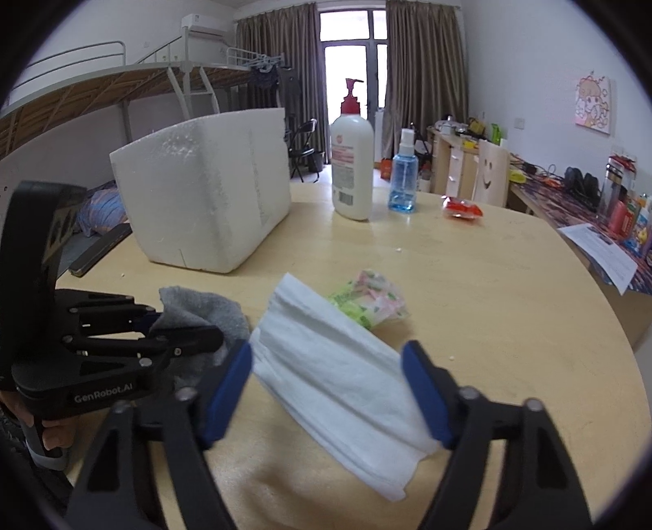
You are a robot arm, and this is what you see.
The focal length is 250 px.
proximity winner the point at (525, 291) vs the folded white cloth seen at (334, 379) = the folded white cloth seen at (334, 379)
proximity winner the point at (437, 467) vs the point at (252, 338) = the point at (437, 467)
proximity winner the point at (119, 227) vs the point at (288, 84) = the point at (119, 227)
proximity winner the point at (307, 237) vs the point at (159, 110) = the point at (307, 237)
